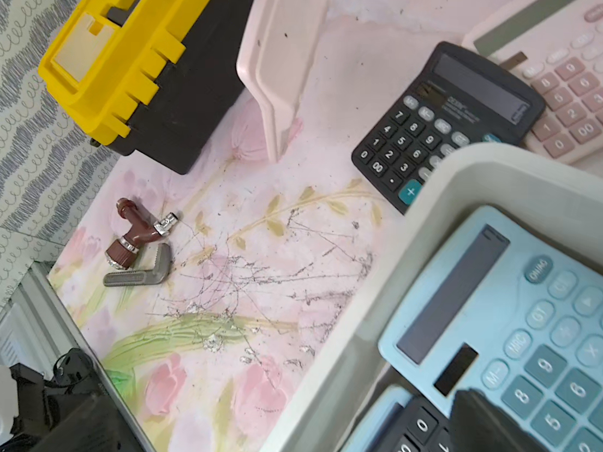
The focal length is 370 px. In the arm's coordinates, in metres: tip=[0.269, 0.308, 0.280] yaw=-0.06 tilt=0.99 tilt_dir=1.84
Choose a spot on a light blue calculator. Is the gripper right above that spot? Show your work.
Light blue calculator: at (581, 372)
Where the gripper would land: (410, 403)
Offset right in the picture ~ 0.098 m
Offset up in the picture ~ 0.016 m
Picture right, in the arm's axes = (cos(yaw), sin(yaw)) = (cos(-0.06), sin(-0.06)) = (0.998, -0.060)
Picture up, in the arm's axes = (-sin(yaw), cos(yaw)) = (0.060, 0.998)
Move = offset right * picture right + offset up * picture up = 0.098 * (0.998, -0.060) + 0.016 * (0.060, 0.998) = (0.099, 0.010) m
Target = tip + move = (0.269, 0.308) + (0.099, 0.010) = (0.368, 0.318) m
Distance to move = sqrt(0.099**2 + 0.010**2) = 0.100 m
Lined up (within 0.02 m)? 0.100 >= 0.02, so no
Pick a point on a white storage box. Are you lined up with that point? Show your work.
White storage box: at (497, 174)
Where the gripper would land: (410, 403)
Offset right in the picture ~ 0.077 m
Offset up in the picture ~ 0.113 m
Picture right, in the arm's axes = (cos(yaw), sin(yaw)) = (cos(-0.06), sin(-0.06)) = (0.998, -0.060)
Picture up, in the arm's axes = (-sin(yaw), cos(yaw)) = (0.060, 0.998)
Move = offset right * picture right + offset up * picture up = 0.077 * (0.998, -0.060) + 0.113 * (0.060, 0.998) = (0.084, 0.108) m
Target = tip + move = (0.269, 0.308) + (0.084, 0.108) = (0.353, 0.416) m
Distance to move = sqrt(0.084**2 + 0.108**2) = 0.137 m
Lined up (within 0.02 m)? 0.137 >= 0.02, so no
